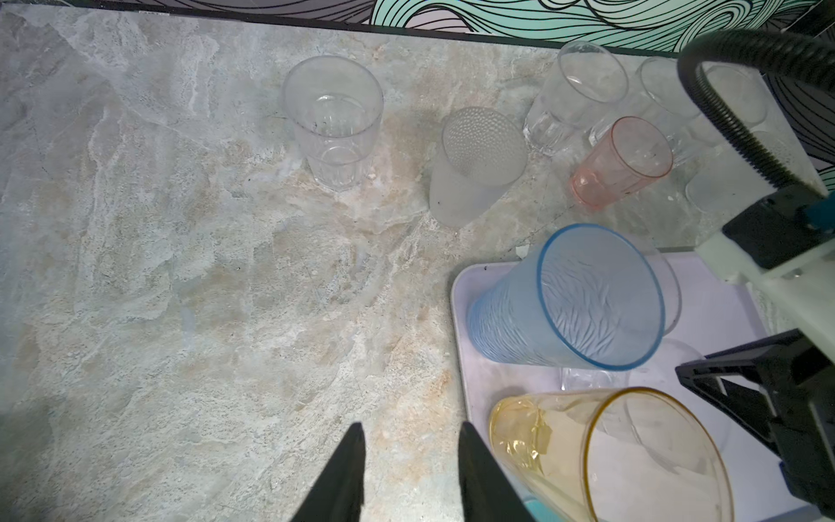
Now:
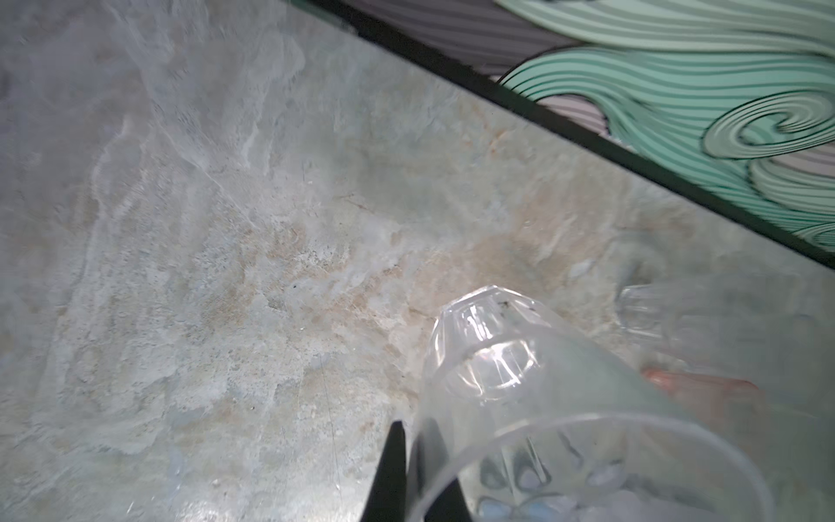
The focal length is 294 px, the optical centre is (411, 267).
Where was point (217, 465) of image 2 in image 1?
[220, 314]
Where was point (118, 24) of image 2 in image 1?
[89, 59]
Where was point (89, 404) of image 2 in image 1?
[113, 290]
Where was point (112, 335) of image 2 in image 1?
[121, 241]
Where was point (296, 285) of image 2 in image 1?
[250, 178]
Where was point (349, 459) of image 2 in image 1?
[328, 290]
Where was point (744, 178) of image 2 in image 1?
[593, 16]
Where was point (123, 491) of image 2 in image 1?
[151, 347]
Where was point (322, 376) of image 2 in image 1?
[288, 235]
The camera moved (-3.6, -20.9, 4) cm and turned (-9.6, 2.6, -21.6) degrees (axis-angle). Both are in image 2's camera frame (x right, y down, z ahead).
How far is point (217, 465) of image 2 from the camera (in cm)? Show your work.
Same point in image 1: (220, 314)
Lens distortion: small, but non-square pixels can throw off triangulation
Depth by eye ≈ 21.7 cm
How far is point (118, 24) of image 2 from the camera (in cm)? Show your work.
Same point in image 1: (89, 59)
Lens distortion: small, but non-square pixels can throw off triangulation
Depth by eye ≈ 21.6 cm
